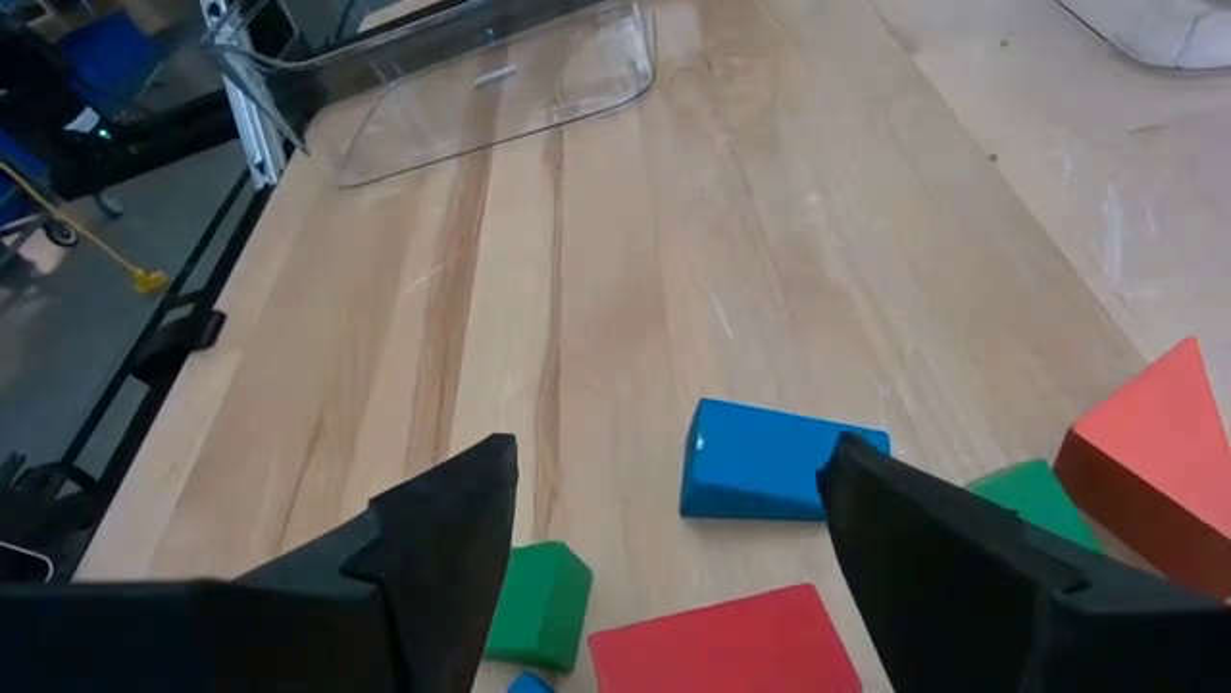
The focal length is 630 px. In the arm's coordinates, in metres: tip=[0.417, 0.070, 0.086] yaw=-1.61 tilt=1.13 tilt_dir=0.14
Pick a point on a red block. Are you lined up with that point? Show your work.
Red block: at (754, 643)
Going straight down, the gripper lands at: (766, 606)
Error right in the image ≈ -0.004 m
Error up in the image ≈ -0.009 m
Image right, in the arm's axes = (cos(yaw), sin(yaw)) = (cos(-1.61), sin(-1.61)) = (-0.039, -0.999)
Image up, in the arm's axes = (-sin(yaw), cos(yaw)) = (0.999, -0.039)
Move = error right · image right + error up · image up = -0.004 · (-0.039, -0.999) + (-0.009) · (0.999, -0.039) = (-0.009, 0.004) m
New position = tip + move = (0.417, 0.070) + (-0.009, 0.004) = (0.408, 0.074) m
Distance to move = √((-0.009)² + 0.004²) = 0.010 m
Lined up (within 0.02 m)? 0.010 < 0.02, so yes
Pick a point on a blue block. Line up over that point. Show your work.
Blue block: at (758, 451)
Going straight down, the gripper lands at: (766, 606)
Error right in the image ≈ 0.006 m
Error up in the image ≈ 0.042 m
Image right, in the arm's axes = (cos(yaw), sin(yaw)) = (cos(-1.61), sin(-1.61)) = (-0.039, -0.999)
Image up, in the arm's axes = (-sin(yaw), cos(yaw)) = (0.999, -0.039)
Move = error right · image right + error up · image up = 0.006 · (-0.039, -0.999) + 0.042 · (0.999, -0.039) = (0.042, -0.008) m
New position = tip + move = (0.417, 0.070) + (0.042, -0.008) = (0.459, 0.062) m
Distance to move = √(0.042² + (-0.008)²) = 0.043 m
Lined up to begin with (within 0.02 m)? 0.043 ≥ 0.02, so no
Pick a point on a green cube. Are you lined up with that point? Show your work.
Green cube: at (545, 593)
Going straight down, the gripper lands at: (766, 606)
Error right in the image ≈ -0.058 m
Error up in the image ≈ 0.007 m
Image right, in the arm's axes = (cos(yaw), sin(yaw)) = (cos(-1.61), sin(-1.61)) = (-0.039, -0.999)
Image up, in the arm's axes = (-sin(yaw), cos(yaw)) = (0.999, -0.039)
Move = error right · image right + error up · image up = -0.058 · (-0.039, -0.999) + 0.007 · (0.999, -0.039) = (0.009, 0.058) m
New position = tip + move = (0.417, 0.070) + (0.009, 0.058) = (0.426, 0.128) m
Distance to move = √(0.009² + 0.058²) = 0.059 m
Lined up (within 0.02 m)? 0.059 ≥ 0.02, so no
